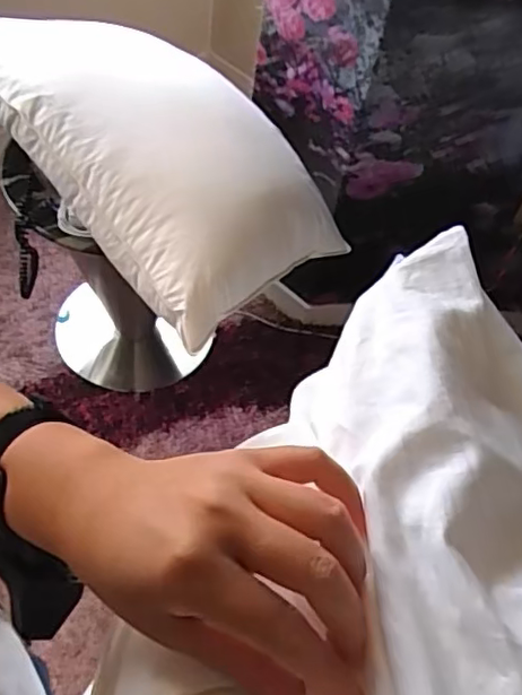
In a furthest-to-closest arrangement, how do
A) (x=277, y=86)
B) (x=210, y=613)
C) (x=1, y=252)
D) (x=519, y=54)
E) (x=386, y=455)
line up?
(x=1, y=252) → (x=277, y=86) → (x=519, y=54) → (x=386, y=455) → (x=210, y=613)

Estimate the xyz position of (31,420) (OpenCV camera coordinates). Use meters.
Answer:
(-0.115, 0.036, 0.330)

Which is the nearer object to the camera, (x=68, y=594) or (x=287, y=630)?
(x=287, y=630)

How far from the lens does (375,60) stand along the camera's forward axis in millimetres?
1134

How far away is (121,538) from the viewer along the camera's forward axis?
256mm

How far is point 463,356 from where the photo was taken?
339mm

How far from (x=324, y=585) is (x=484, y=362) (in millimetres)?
155

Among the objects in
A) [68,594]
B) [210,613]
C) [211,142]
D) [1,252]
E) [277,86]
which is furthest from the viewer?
[1,252]

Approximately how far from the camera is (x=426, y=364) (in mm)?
320

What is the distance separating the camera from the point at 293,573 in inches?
9.76

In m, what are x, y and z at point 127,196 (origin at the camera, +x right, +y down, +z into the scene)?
(-0.199, -0.226, 0.968)

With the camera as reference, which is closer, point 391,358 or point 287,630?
point 287,630

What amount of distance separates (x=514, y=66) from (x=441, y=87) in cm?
12.8

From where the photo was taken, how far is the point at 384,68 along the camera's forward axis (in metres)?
1.145

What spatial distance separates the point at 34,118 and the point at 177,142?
22.7 centimetres

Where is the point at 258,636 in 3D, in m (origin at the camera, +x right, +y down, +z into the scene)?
(-0.001, 0.101, 0.242)

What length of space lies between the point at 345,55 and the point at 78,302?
81.7cm

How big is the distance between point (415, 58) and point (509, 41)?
16.5 cm

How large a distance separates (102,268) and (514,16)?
950 millimetres

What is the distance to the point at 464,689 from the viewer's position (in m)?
0.244

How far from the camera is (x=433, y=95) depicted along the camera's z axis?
3.987ft

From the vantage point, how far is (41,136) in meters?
0.982

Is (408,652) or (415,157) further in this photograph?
(415,157)
